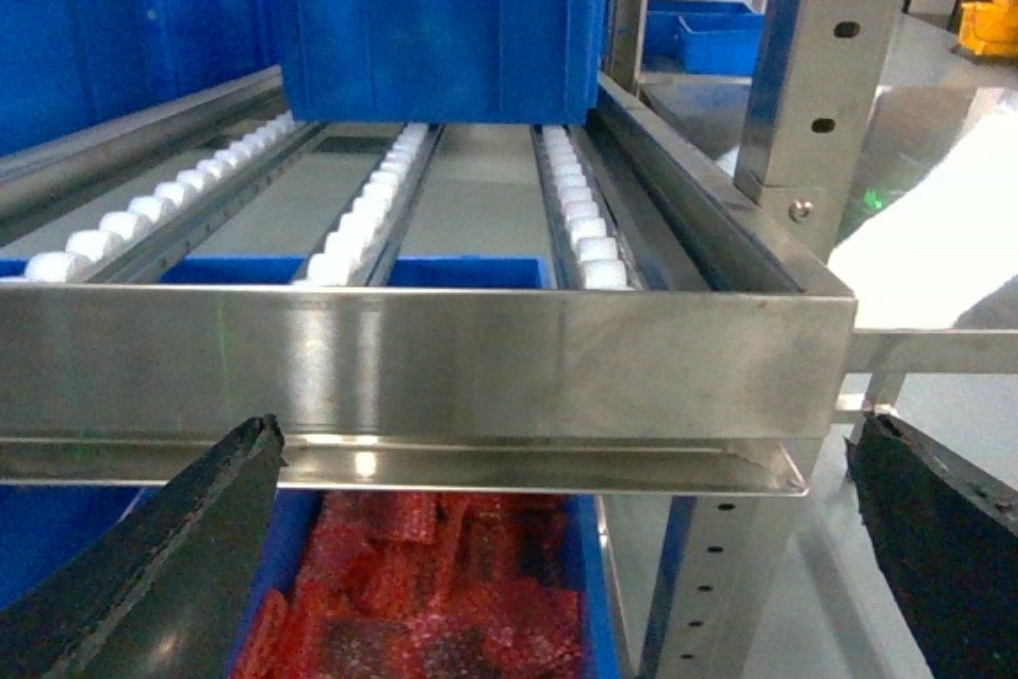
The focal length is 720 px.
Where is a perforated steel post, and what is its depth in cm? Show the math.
Location: (832, 13)
Edges: (768, 13), (889, 48)
Apparent size = √((889 − 768)² + (48 − 13)²) = 126 px
True size ≈ 6.1 cm
Depth = focal length × true size ÷ apparent size = 720 × 6.1 ÷ 126 = 34.9 cm
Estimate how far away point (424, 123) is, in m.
0.757
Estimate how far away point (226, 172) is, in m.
0.591
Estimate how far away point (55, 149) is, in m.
0.522
